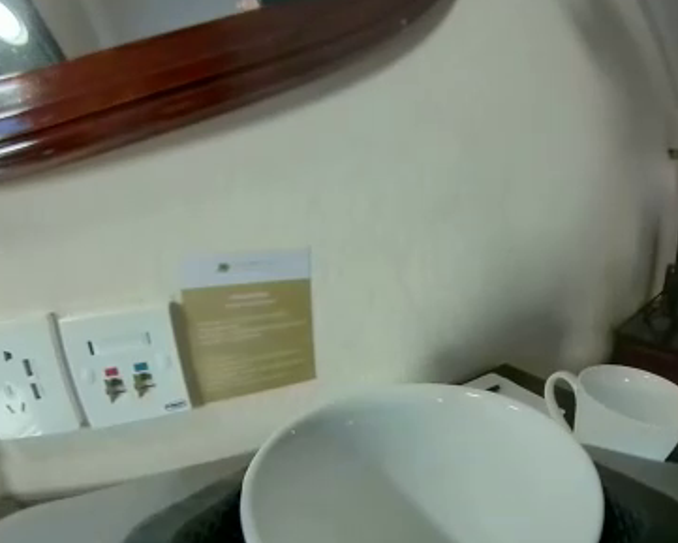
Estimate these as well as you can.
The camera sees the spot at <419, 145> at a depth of 27.3 cm.
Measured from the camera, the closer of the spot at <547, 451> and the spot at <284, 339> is the spot at <547, 451>.
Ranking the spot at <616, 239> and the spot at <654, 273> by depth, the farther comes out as the spot at <654, 273>.
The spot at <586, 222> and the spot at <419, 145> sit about 46.1 cm from each other.
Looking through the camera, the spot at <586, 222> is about 44.4 cm away.
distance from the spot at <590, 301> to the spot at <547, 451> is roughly 68.5 cm
